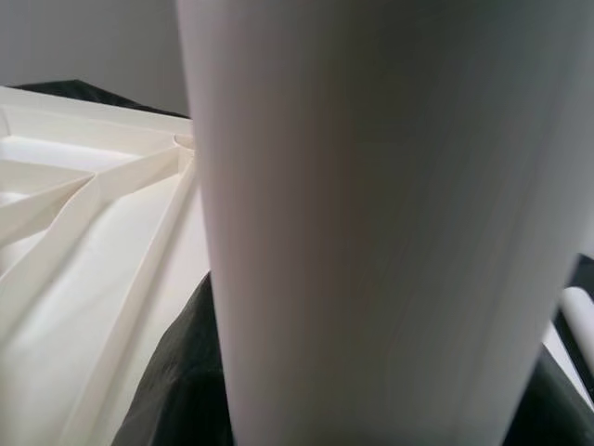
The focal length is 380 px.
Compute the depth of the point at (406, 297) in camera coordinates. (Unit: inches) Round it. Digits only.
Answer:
2
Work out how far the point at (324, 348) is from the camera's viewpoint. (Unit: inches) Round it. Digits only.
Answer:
2
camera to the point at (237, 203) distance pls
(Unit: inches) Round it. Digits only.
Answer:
2
